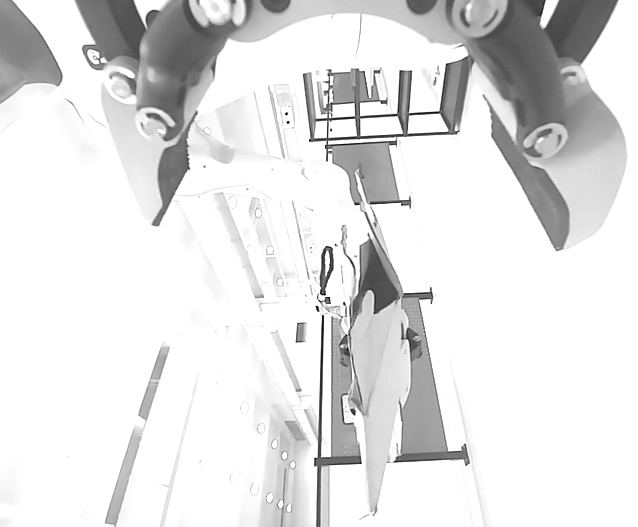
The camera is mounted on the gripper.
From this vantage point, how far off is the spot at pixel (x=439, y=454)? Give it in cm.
263 cm.
